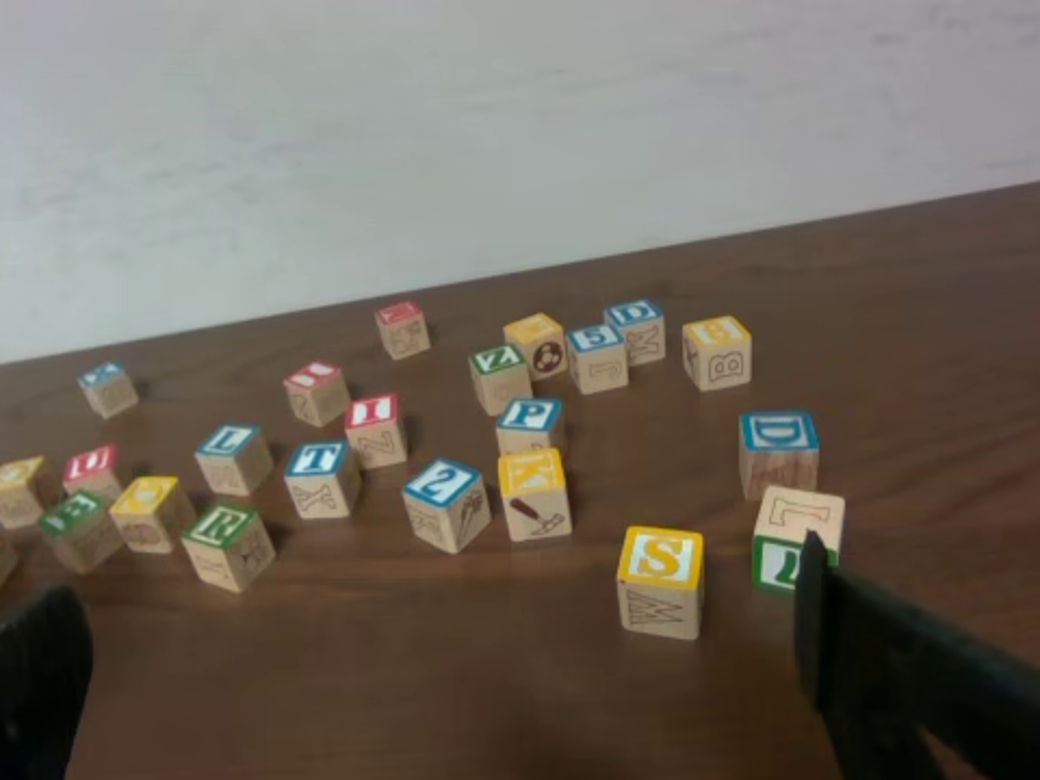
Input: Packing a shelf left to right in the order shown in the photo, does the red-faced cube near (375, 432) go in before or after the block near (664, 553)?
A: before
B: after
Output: A
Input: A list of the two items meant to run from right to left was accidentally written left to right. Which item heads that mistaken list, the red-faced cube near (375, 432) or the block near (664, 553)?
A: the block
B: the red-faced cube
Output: B
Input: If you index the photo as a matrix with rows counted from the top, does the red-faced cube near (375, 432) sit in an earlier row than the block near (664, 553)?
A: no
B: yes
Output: B
